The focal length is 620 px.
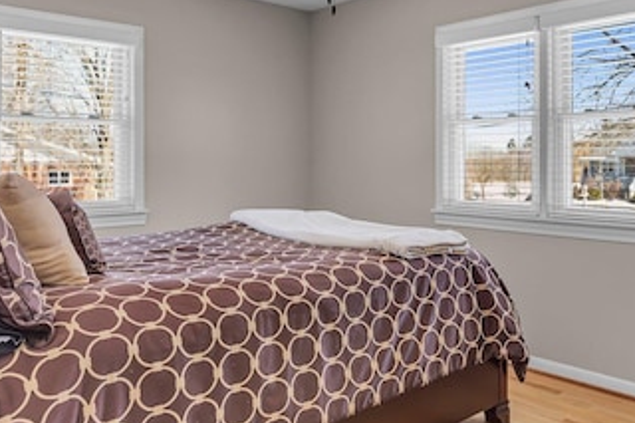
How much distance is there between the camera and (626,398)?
317 centimetres

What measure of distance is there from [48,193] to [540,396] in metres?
2.54

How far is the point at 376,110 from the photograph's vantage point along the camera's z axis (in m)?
4.63

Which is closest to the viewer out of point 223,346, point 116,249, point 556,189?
point 223,346

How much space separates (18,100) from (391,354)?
2817mm

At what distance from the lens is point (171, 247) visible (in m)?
2.89

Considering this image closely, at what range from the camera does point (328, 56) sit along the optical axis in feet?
16.5

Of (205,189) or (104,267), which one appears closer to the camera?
(104,267)

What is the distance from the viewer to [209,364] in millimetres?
1908

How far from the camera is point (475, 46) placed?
3909 mm

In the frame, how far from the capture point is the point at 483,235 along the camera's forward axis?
3.92 m

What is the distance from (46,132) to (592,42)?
3.29 m

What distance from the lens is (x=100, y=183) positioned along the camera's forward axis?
14.0 feet

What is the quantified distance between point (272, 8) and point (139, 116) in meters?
1.41

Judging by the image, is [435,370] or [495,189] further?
[495,189]

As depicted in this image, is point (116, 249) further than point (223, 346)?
Yes

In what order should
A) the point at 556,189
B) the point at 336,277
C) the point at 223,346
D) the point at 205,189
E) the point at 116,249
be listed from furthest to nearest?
the point at 205,189 → the point at 556,189 → the point at 116,249 → the point at 336,277 → the point at 223,346

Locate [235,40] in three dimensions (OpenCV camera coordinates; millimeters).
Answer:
(-604, -1294, 4729)

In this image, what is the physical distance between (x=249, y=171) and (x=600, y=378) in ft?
9.41

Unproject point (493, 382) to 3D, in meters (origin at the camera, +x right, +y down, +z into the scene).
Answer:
(0.81, 0.78, 2.84)

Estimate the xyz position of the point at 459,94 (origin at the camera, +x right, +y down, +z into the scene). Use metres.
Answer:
(0.96, -0.79, 4.05)

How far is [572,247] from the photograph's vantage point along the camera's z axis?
11.2 feet

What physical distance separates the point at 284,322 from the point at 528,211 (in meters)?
2.11
